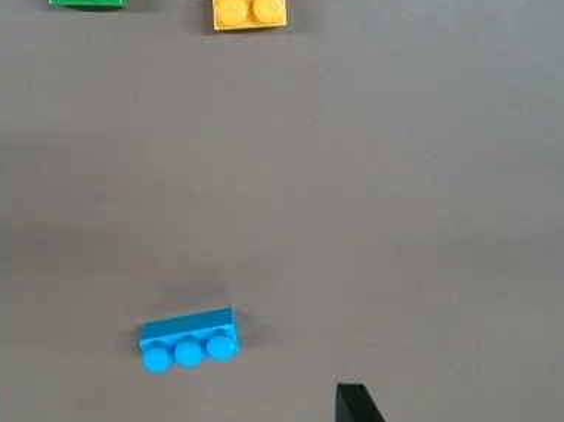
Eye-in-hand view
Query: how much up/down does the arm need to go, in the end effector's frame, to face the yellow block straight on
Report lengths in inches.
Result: 7.1 inches up
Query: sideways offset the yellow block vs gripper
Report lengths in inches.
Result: 1.9 inches right
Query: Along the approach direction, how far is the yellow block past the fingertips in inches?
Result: around 13.3 inches
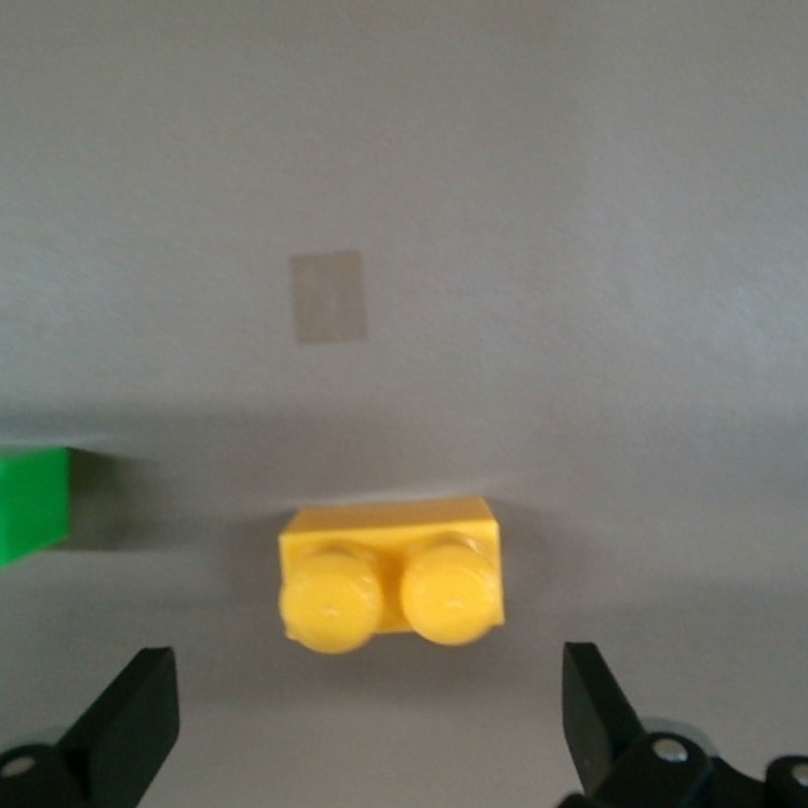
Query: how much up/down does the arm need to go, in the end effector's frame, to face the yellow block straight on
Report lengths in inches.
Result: 0.6 inches up
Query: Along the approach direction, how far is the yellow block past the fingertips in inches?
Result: around 0.8 inches
